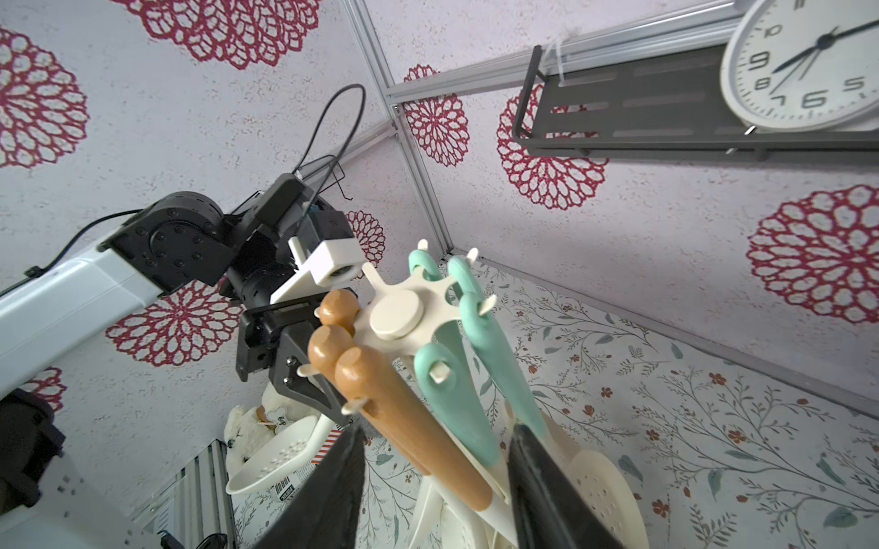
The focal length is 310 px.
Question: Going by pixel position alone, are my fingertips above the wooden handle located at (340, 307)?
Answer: No.

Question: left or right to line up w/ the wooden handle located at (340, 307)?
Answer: I'm going with left.

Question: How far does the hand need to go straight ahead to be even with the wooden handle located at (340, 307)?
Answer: Roughly 7.5 cm.

